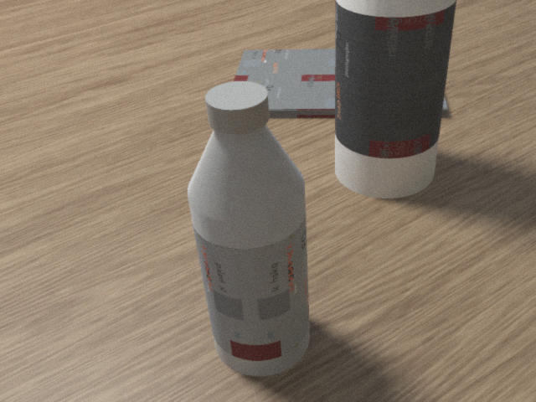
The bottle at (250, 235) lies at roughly twenty-nine centimetres from the camera.
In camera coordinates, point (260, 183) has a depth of twenty-nine centimetres.
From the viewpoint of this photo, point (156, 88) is sixty-nine centimetres away.
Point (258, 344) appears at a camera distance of thirty-four centimetres.
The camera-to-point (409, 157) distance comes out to forty-seven centimetres.
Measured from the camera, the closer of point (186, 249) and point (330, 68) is point (186, 249).
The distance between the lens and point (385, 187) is forty-nine centimetres.
